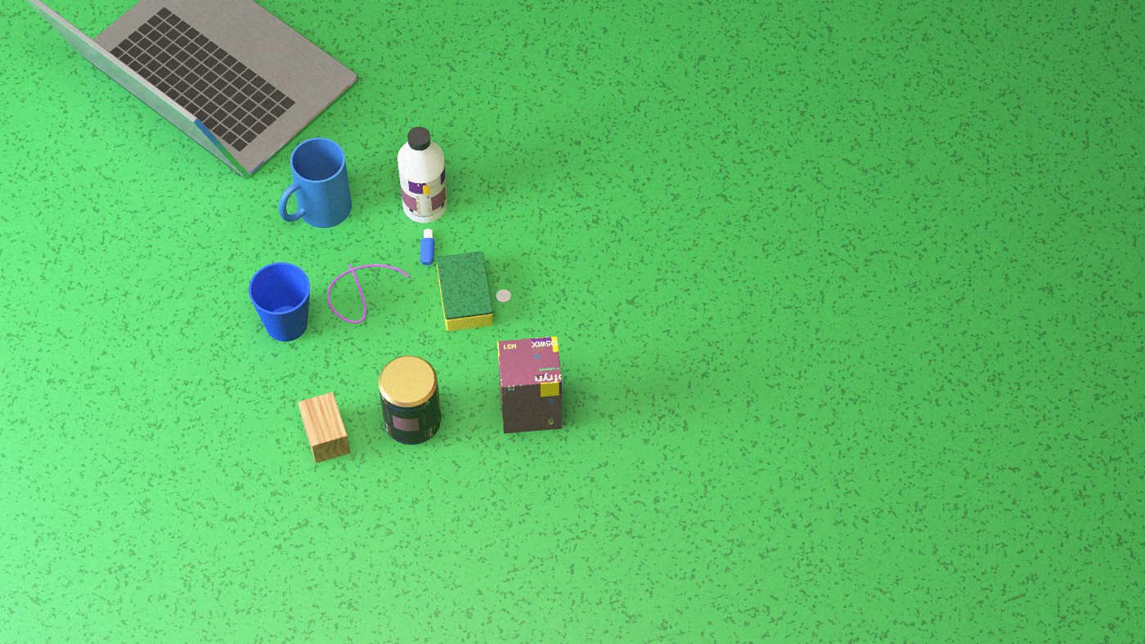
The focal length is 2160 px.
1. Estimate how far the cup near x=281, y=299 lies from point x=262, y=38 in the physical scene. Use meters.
Between point x=262, y=38 and the cup near x=281, y=299, the distance is 0.45 meters.
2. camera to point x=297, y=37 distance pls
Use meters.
Point x=297, y=37 sits 3.09 meters from the camera.
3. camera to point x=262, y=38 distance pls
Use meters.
The z-distance from the camera to point x=262, y=38 is 3.09 meters.
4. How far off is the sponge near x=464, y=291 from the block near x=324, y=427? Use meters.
The Euclidean distance from the block near x=324, y=427 to the sponge near x=464, y=291 measures 0.27 meters.
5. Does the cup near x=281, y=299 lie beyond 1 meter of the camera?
yes
